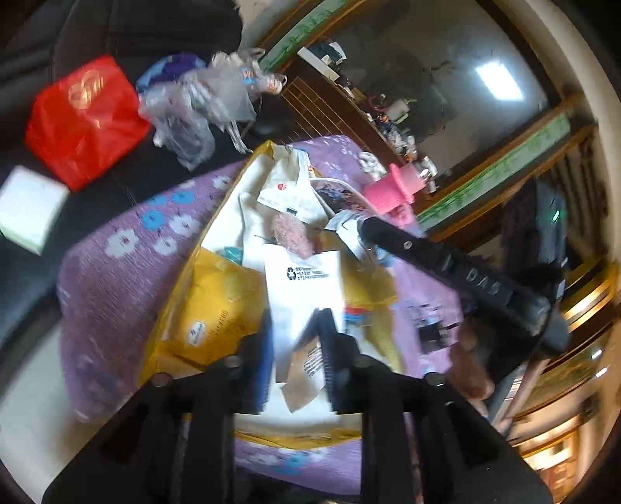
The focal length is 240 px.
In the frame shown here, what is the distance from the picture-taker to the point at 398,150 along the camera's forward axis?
1.14 meters

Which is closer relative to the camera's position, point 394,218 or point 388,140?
point 394,218

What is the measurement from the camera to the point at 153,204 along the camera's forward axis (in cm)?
16.3

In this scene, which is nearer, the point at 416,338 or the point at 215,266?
the point at 215,266

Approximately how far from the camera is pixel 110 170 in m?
0.41

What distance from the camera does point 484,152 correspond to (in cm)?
102.7

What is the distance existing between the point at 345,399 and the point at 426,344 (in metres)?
0.39

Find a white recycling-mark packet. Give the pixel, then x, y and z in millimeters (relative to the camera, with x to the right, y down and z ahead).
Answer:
(303, 287), at (2, 18, 127)

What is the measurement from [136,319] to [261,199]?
12.9cm

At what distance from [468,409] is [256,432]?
0.336 feet

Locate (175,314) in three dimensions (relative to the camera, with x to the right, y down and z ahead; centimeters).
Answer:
(-6.5, 3.1, 11.0)

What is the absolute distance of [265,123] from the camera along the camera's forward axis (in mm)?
977

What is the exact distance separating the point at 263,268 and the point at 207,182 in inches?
4.44

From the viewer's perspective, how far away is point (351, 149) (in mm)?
678

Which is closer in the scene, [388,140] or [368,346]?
[368,346]

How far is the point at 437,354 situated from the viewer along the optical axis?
0.42 metres

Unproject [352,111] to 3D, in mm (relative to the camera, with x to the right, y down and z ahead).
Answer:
(283, -751, 1076)

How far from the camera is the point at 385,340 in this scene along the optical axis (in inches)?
7.20
